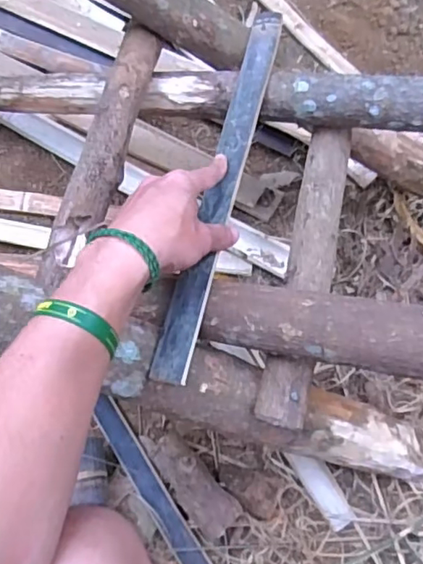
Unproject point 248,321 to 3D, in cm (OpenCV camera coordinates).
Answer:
(2.9, 3.1, 45.7)

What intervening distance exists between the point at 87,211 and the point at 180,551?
386mm

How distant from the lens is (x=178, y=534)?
0.647m

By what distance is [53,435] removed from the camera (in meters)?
0.309

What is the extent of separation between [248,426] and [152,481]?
0.214 metres

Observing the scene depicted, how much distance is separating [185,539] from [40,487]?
1.303ft

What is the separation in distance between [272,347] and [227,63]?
1.072 feet

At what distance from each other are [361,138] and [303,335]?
33.4cm

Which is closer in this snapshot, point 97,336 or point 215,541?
point 97,336

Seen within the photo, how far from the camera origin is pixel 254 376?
0.513m

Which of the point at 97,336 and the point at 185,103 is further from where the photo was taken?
the point at 185,103

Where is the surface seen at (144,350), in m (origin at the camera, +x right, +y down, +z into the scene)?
(-0.054, 0.054, 0.461)

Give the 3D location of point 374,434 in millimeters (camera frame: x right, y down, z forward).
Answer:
(164, 153, 576)

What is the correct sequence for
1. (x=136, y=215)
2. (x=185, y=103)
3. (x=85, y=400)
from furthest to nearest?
(x=185, y=103) → (x=136, y=215) → (x=85, y=400)

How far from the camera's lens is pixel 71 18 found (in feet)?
2.973

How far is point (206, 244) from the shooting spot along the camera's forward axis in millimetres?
437

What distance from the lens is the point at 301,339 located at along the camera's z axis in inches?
17.31

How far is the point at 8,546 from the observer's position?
0.907 ft

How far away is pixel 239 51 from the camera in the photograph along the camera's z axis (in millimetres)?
594

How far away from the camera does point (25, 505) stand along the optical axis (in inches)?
11.27

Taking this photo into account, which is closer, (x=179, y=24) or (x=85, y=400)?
(x=85, y=400)

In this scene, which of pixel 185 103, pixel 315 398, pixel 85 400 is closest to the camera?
pixel 85 400

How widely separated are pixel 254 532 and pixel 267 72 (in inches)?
19.61
